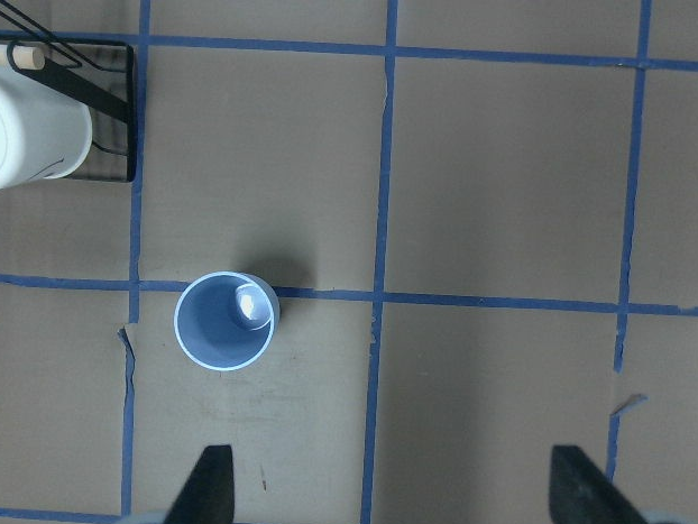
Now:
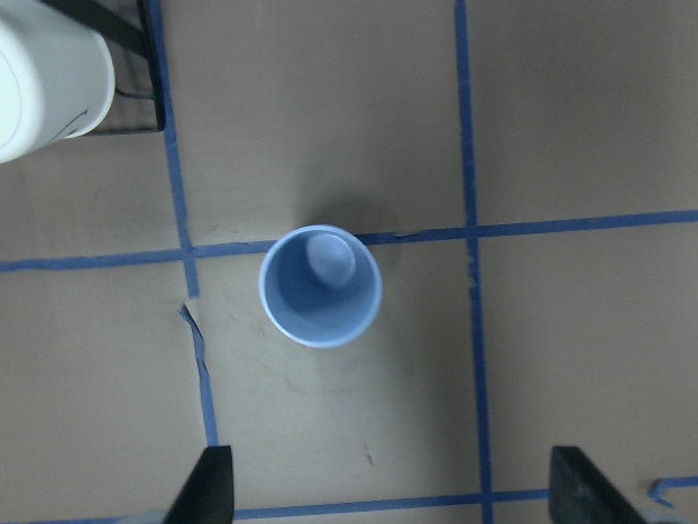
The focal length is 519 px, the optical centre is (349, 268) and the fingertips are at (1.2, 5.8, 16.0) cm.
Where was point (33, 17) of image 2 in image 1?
[29, 88]
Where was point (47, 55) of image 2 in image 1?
[35, 116]
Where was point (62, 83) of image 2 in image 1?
[42, 138]
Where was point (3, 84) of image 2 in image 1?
out of view
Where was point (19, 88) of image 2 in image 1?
[7, 137]
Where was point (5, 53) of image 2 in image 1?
[0, 111]
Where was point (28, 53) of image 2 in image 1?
[19, 113]
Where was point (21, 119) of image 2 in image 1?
[5, 160]
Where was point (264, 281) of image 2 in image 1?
[181, 311]
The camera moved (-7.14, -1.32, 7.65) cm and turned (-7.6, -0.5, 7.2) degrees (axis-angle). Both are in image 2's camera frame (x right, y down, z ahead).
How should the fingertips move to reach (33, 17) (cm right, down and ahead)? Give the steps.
In image 1: (29, 88)
Lens distortion: small
Without the rotation = (29, 88) rotated by (7.6, 0.5, -7.2) degrees = (-6, 53)
Shift in x = -6 − 33 = -39 px
Pixels from centre = -6 − 349 = -355 px
Depth = (focal length × move right − pixels from centre × move ahead) / shift = (519 × (-7.14) − (-355) × 7.65) / (-39) = (-3705.66 − (-2715.75)) / (-39) = -989.91 / (-39) = 25.4 cm
Right of the camera ≈ -15.6 cm
Down from the camera ≈ -12.4 cm
From the fingertips = (right, down, depth) − fingertips = (-15.6, -12.4, 25.4) − (1.2, 5.8, 16.0) = (-16.8, -18.2, 9.4) cm
If I closed now, would that point be between the fingertips? no
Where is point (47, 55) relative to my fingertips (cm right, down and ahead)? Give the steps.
In image 1: (35, 116)
Lens distortion: small
Without the rotation = (35, 116) rotated by (7.6, 0.5, -7.2) degrees = (6, 82)
Shift in x = 6 − 47 = -41 px
Pixels from centre = 6 − 349 = -343 px
Depth = (focal length × move right − pixels from centre × move ahead) / shift = (519 × (-7.14) − (-343) × 7.65) / (-41) = (-3705.66 − (-2623.95)) / (-41) = -1081.71 / (-41) = 26.4 cm
Right of the camera = (x − centre x) × depth / focal length = (47 − 349) × 26.4 / 519 = -15.4 cm
Down from the camera = (y − centre y) × depth / focal length = (55 − 268) × 26.4 / 519 = -10.8 cm
From the fingertips = (right, down, depth) − fingertips = (-15.4, -10.8, 26.4) − (1.2, 5.8, 16.0) = (-16.6, -16.6, 10.4) cm
If I closed now, would that point be between the fingertips? no
